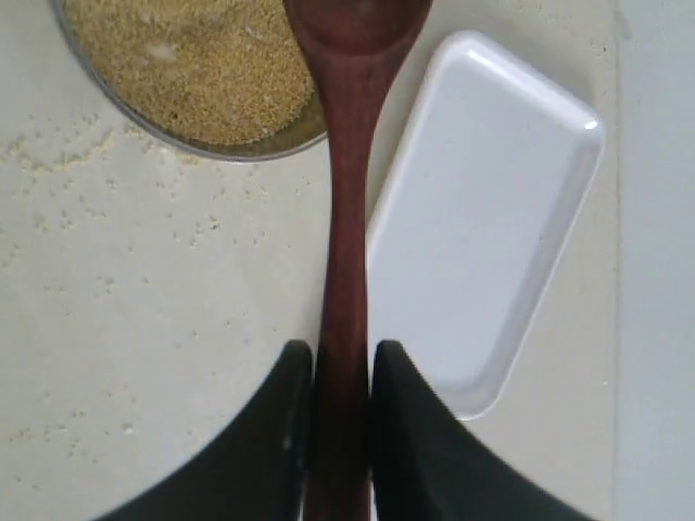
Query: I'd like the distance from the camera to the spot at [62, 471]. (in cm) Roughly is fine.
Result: 28 cm.
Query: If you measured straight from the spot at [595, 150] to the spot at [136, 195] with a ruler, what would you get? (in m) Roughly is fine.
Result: 0.36 m.
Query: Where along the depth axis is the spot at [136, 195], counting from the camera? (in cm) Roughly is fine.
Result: 26 cm.
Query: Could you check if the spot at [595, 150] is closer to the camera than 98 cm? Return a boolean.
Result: True
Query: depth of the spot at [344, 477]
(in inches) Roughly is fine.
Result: 4 in.
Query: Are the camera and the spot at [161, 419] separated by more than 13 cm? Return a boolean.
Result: True
